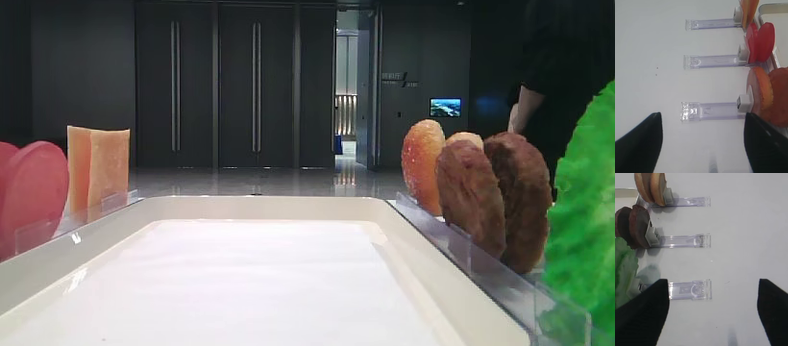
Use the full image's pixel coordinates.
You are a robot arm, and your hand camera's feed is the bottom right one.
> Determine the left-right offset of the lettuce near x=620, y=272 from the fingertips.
12.1 cm to the left.
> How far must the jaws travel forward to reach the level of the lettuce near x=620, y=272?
Close to 10.5 cm.
